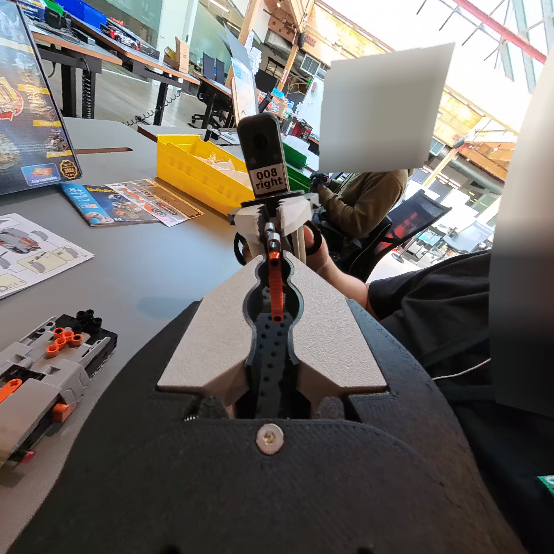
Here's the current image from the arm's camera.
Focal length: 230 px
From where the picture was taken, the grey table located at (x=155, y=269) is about 38.7 cm away.
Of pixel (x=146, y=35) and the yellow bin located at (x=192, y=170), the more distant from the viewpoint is pixel (x=146, y=35).
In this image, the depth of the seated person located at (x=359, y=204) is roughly 104.3 cm.
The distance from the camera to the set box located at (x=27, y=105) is 33.8 cm.
